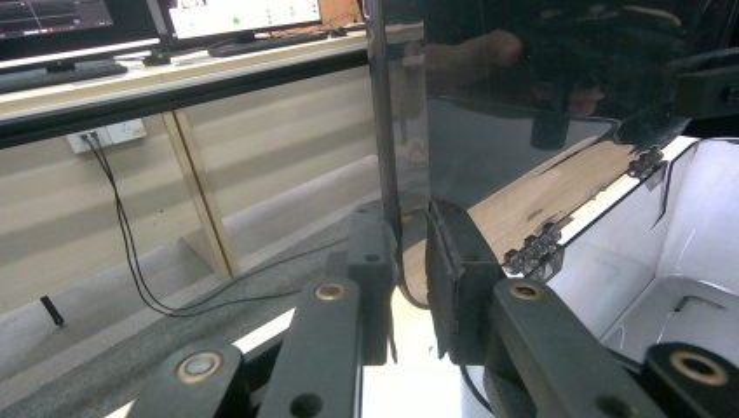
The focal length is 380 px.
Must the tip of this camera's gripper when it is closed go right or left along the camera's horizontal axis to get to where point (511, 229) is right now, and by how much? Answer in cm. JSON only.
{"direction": "right", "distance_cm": 5.2}

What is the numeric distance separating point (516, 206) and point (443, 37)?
3.72 inches

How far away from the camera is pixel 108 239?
1.071 metres

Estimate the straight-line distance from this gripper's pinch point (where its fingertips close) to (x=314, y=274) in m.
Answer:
1.341

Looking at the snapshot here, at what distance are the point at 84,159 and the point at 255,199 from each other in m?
0.526

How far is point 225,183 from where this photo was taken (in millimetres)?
1276

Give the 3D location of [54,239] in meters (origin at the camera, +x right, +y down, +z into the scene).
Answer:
(-0.833, 0.079, 0.990)

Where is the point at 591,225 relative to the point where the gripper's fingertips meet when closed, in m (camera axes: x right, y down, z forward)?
(0.084, -0.001, 0.045)

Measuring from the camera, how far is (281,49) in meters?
1.282

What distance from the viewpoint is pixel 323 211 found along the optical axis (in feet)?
5.932

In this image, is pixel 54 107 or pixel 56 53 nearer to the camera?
pixel 54 107

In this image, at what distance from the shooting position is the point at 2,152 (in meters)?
0.869

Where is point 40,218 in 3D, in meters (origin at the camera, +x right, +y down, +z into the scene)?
(-0.839, 0.023, 0.956)

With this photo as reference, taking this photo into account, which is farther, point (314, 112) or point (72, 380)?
point (314, 112)

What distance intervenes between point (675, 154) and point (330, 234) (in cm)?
148.8

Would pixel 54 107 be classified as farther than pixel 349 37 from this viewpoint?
No

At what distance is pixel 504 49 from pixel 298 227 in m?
1.632

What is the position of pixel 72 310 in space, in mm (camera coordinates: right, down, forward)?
(-1052, 358, 1324)

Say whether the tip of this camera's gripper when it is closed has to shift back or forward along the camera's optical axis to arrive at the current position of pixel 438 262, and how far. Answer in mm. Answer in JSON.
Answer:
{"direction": "back", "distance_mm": 22}

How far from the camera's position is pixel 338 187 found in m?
2.009

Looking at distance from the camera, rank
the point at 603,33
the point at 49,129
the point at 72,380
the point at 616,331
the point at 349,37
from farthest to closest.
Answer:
the point at 349,37 > the point at 72,380 > the point at 49,129 > the point at 616,331 > the point at 603,33

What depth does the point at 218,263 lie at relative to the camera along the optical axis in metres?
1.360

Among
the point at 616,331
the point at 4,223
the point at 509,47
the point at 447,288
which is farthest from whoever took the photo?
the point at 4,223

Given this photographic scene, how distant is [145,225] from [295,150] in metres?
0.554

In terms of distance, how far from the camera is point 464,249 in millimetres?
83

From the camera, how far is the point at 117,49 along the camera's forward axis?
1.224m

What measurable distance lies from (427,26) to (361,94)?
1490 mm
